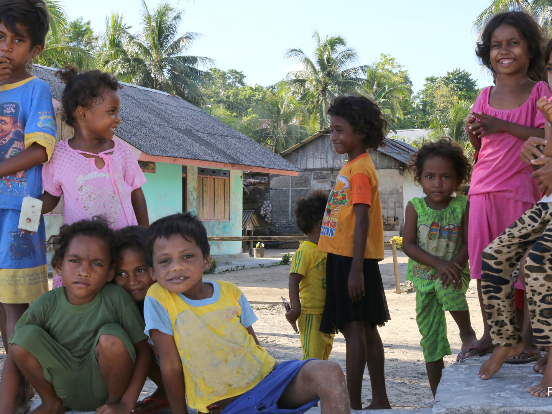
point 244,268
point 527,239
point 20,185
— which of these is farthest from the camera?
point 244,268

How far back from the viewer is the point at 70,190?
110 inches

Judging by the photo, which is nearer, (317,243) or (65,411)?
(65,411)

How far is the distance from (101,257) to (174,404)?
74 centimetres

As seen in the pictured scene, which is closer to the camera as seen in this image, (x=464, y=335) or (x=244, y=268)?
(x=464, y=335)

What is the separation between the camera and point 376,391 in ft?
10.5

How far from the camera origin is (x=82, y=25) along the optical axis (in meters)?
39.4

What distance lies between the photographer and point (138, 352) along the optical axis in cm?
249

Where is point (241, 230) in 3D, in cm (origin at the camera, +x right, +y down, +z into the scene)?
(-97, 67, 1550)

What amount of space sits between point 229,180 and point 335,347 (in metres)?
9.97

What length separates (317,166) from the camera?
23554 millimetres

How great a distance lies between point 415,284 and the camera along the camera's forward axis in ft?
10.9

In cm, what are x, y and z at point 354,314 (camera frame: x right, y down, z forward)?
(45, 62, 318)

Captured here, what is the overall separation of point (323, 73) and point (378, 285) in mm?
31434

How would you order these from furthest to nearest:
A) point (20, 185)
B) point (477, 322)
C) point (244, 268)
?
1. point (244, 268)
2. point (477, 322)
3. point (20, 185)

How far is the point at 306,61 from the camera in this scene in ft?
110

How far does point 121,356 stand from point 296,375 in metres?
0.74

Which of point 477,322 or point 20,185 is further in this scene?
point 477,322

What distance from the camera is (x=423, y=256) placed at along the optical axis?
3.17 meters

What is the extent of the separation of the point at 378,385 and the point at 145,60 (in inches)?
1142

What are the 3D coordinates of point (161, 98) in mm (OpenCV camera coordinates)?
(-3412, -3254, 16583)

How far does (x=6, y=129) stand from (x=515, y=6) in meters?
16.2

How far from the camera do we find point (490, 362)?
234 cm
